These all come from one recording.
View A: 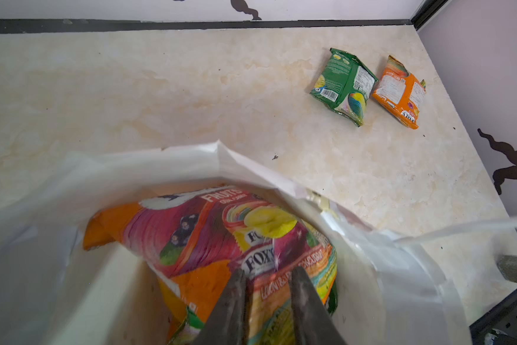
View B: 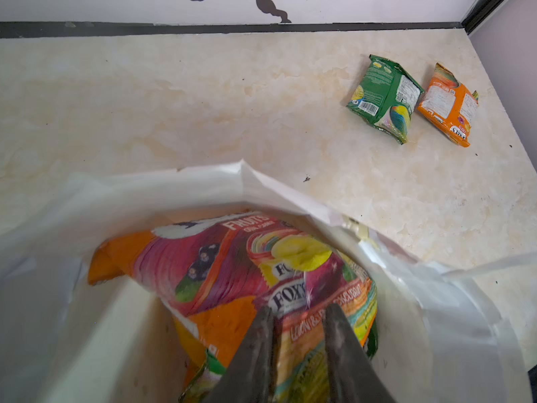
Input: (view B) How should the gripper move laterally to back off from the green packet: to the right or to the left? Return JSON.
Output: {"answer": "left"}
